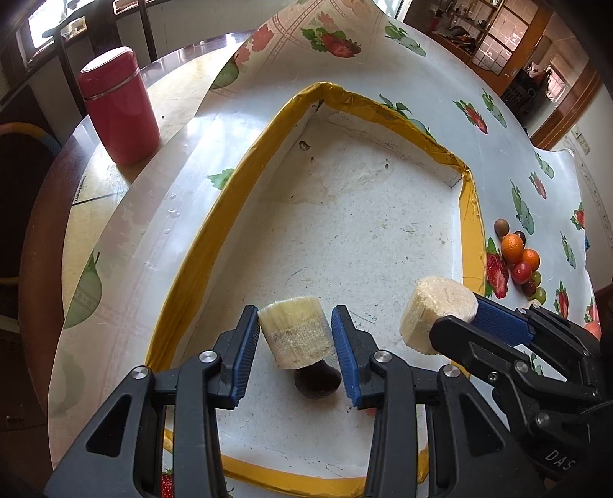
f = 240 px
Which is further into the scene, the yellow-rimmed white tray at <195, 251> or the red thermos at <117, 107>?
The red thermos
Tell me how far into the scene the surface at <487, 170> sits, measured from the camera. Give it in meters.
Around 0.238 m
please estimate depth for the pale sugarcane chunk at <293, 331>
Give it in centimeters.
Around 10.3 cm
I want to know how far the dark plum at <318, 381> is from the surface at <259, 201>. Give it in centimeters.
Around 13.2 cm
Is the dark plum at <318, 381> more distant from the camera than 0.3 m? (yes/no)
No
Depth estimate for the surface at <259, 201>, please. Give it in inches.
Around 6.9 in
